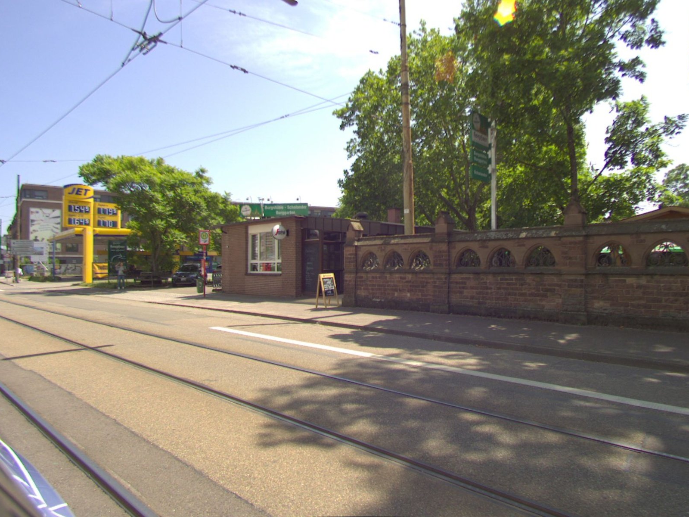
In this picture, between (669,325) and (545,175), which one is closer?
(669,325)

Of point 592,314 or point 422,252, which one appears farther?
point 422,252

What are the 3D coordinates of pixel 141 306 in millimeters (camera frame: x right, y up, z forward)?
(-9377, -2153, 20335)

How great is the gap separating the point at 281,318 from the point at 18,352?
674cm

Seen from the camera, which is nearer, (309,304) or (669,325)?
(669,325)

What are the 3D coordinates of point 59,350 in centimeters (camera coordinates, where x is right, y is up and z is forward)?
(-550, -174, 856)

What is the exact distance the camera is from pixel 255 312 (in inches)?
621

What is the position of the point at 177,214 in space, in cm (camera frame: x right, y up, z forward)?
(-1114, 286, 2920)

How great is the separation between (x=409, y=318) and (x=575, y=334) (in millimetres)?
4629

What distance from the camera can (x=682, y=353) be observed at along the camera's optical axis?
23.9 feet

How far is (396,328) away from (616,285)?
5.04 metres

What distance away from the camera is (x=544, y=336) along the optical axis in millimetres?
9194

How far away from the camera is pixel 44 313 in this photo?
1682 cm

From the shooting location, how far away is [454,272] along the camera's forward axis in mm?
11865

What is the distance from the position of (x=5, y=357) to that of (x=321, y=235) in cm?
1122

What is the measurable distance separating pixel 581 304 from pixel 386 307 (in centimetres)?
563

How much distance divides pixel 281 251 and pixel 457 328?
10683 millimetres

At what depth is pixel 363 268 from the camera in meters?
14.3

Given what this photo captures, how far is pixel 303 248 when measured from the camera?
18397 mm

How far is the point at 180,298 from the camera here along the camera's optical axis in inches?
948

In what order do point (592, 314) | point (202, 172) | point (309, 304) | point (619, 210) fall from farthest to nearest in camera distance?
point (202, 172) > point (309, 304) > point (619, 210) > point (592, 314)

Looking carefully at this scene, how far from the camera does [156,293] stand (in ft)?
96.3

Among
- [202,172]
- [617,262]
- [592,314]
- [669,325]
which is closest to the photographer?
[669,325]
